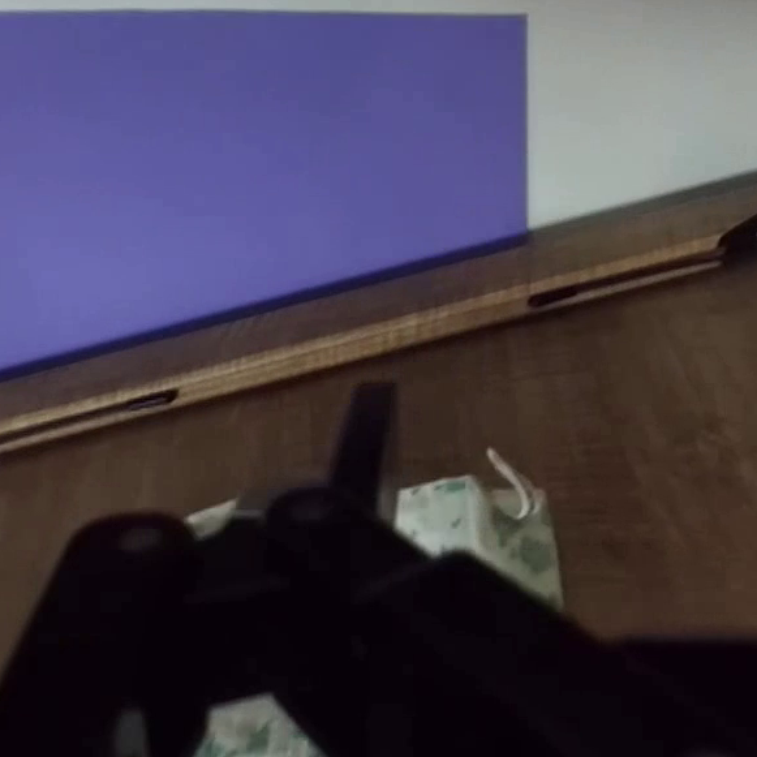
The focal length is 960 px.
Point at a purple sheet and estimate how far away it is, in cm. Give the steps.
Position in the image: (199, 162)
Endpoints: (214, 11), (218, 312)
Span in pixels = √((218 - 214)² + (312 - 11)²) = 301 px
Actual span ≈ 13.2 cm
Distance = focal length · actual span / span in pixels = 960 · 13.2 / 301 = 42.1 cm
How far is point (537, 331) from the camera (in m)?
0.40
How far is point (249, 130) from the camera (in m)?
0.42
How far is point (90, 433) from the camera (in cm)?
41.2
